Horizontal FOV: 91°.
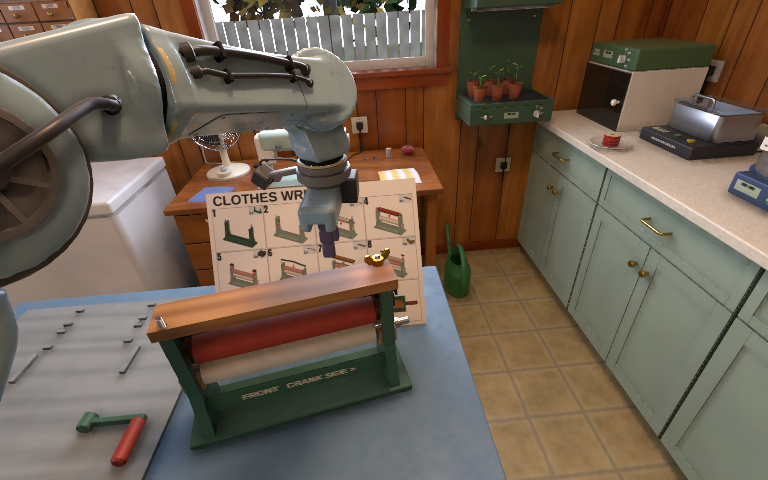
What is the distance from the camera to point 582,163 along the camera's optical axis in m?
1.664

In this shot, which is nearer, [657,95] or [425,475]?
[425,475]

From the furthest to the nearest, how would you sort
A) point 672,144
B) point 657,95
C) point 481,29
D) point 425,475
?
point 481,29
point 657,95
point 672,144
point 425,475

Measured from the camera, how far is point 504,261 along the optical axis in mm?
2415

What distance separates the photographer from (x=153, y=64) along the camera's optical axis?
22.8 centimetres

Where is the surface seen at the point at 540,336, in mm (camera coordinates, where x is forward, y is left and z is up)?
(1878, -780, -481)

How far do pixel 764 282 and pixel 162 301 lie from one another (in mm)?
1456

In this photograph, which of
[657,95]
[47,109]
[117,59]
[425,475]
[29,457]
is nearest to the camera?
[47,109]

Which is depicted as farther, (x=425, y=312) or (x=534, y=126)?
(x=534, y=126)

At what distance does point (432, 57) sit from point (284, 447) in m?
1.878

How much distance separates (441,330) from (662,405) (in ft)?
3.528

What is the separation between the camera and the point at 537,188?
2.117 meters

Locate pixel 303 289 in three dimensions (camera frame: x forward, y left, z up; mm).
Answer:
(537, 115, -71)

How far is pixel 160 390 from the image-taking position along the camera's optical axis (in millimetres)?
669

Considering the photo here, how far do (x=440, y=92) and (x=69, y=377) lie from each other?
186.2cm

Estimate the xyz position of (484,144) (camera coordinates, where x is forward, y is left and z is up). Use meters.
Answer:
(2.149, -0.573, 0.545)

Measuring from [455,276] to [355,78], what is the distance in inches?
45.60

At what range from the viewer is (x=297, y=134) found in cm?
44.2

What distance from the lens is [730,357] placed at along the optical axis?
1.037 meters

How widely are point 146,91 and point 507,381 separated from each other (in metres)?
1.757

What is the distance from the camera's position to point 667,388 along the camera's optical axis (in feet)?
4.204

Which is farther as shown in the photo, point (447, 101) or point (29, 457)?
point (447, 101)

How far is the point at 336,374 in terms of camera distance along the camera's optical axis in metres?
0.619
